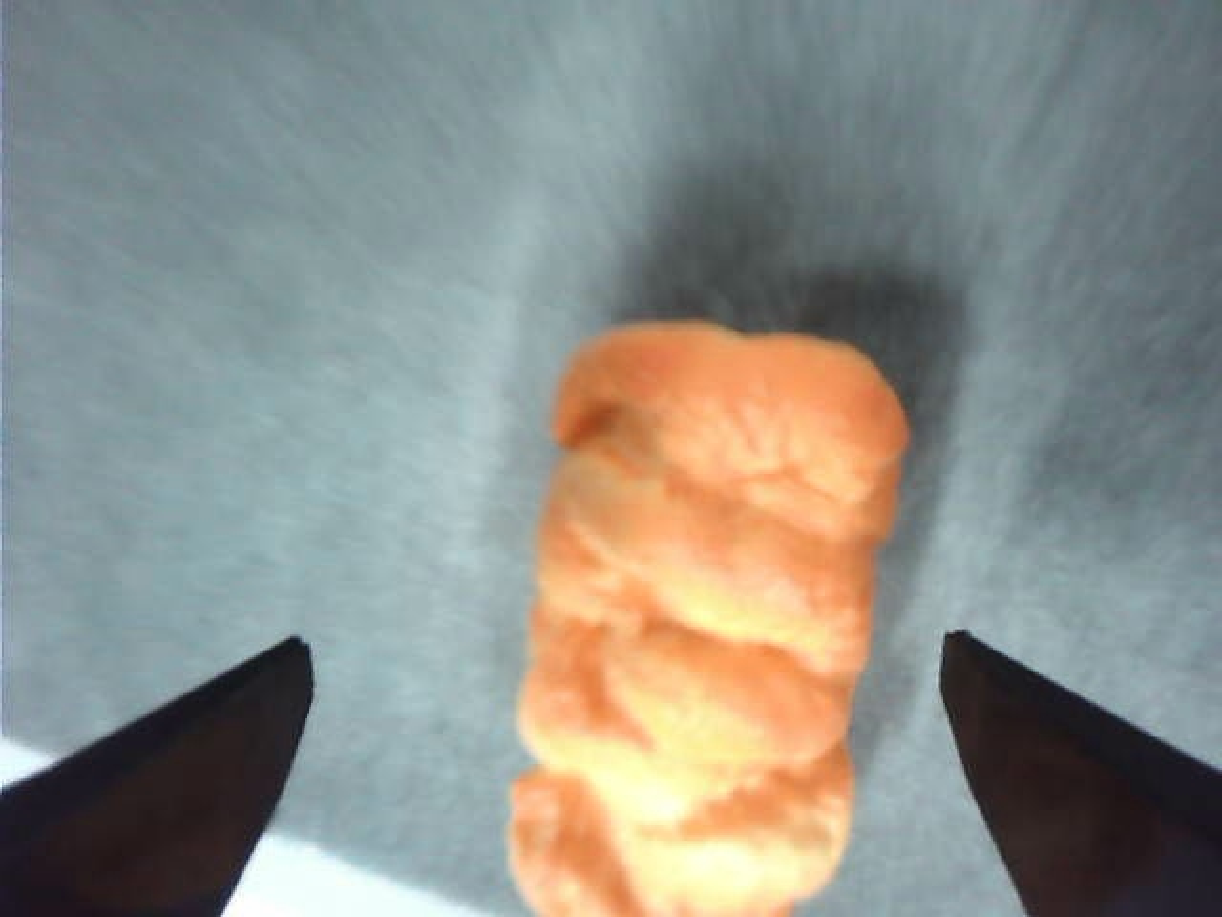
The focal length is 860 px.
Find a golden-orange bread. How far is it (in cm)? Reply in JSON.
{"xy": [707, 612], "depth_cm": 12.3}
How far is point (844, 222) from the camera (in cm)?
15.3
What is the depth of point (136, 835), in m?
0.09
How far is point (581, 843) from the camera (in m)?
0.13
